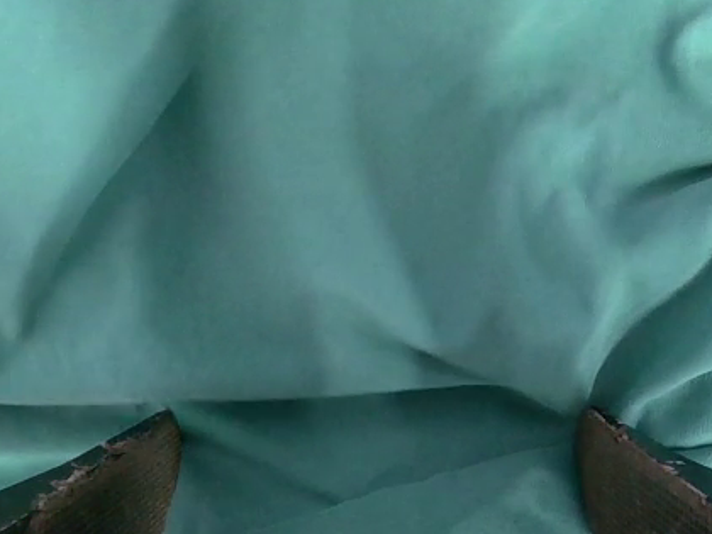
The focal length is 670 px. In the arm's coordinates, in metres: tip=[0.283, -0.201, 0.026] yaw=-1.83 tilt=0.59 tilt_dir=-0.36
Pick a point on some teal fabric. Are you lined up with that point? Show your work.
Teal fabric: at (372, 207)
Where the gripper would land: (379, 419)
Error right in the picture ≈ -0.001 m
Error up in the picture ≈ 0.047 m
Picture right, in the arm's axes = (cos(yaw), sin(yaw)) = (cos(-1.83), sin(-1.83)) = (-0.256, -0.967)
Picture up, in the arm's axes = (-sin(yaw), cos(yaw)) = (0.967, -0.256)
Move = error right * picture right + error up * picture up = -0.001 * (-0.256, -0.967) + 0.047 * (0.967, -0.256) = (0.046, -0.011) m
New position = tip + move = (0.283, -0.201) + (0.046, -0.011) = (0.329, -0.212) m
Distance to move = sqrt(0.046^2 + (-0.011)^2) = 0.047 m
Lined up (within 0.02 m)? 0.047 >= 0.02, so no
